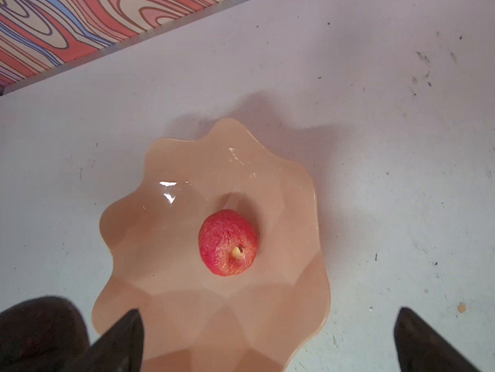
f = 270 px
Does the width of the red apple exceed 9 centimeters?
no

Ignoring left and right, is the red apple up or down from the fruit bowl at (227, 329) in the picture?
up

